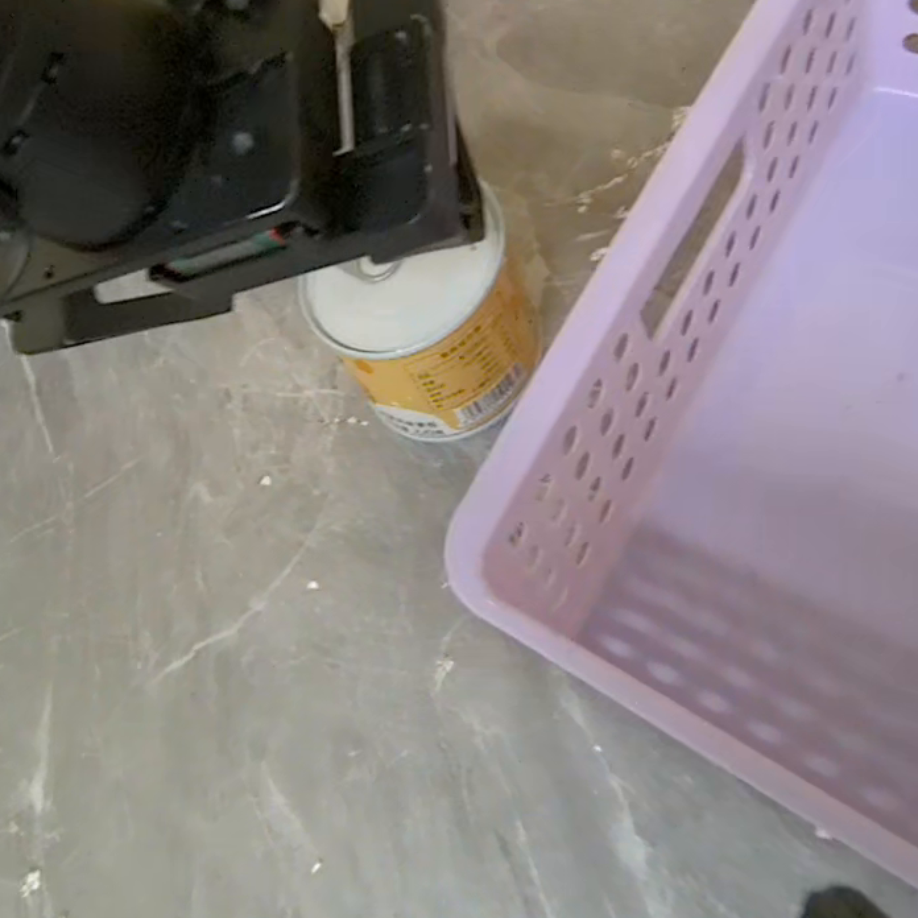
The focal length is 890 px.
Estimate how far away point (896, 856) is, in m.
0.17
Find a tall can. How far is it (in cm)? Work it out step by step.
Position in the image: (433, 330)
Opposite edges: (352, 374), (525, 285)
Apparent size = √((525 - 352)² + (374 - 285)²) = 195 px
Actual size ≈ 6.6 cm
Depth = focal length × actual size / apparent size = 890 × 6.6 / 195 = 30.1 cm
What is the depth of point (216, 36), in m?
0.19
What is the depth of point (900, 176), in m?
0.32
